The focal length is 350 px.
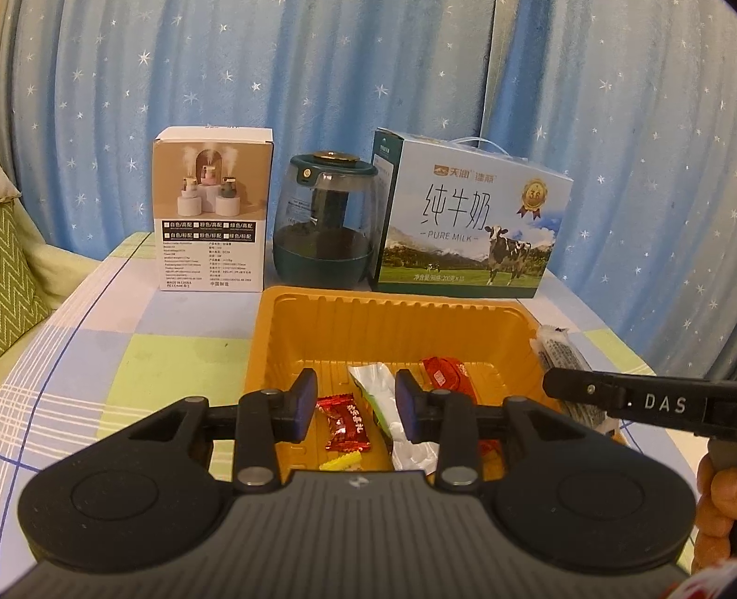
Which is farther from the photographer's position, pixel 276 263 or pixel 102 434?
pixel 276 263

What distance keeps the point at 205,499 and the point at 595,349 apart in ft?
1.695

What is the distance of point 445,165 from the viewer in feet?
1.233

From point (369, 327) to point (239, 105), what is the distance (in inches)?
21.64

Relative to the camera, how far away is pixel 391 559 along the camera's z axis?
0.136 ft

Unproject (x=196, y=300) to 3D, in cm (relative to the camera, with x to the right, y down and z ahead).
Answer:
(-19.9, 0.2, 36.8)

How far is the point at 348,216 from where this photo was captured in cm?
38.3

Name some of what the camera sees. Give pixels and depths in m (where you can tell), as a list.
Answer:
- pure milk carton (465, 221): 0.419 m
- red candy (344, 423): 0.252 m
- humidifier box (211, 211): 0.342 m
- green-and-white packet (386, 407)
- orange plastic tray (390, 319): 0.325 m
- red packet (444, 377): 0.307 m

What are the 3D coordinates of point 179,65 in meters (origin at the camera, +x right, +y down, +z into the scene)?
(-0.400, -0.499, 0.536)

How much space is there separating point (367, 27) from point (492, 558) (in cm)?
73.2

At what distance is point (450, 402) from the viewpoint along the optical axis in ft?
0.308

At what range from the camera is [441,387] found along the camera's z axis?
1.005 ft

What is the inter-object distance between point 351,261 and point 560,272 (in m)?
0.543

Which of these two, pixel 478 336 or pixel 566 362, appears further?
pixel 478 336

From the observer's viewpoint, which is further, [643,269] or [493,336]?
[643,269]

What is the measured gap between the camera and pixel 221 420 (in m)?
0.087

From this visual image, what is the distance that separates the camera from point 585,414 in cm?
16.2

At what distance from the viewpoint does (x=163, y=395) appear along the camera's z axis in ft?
0.820
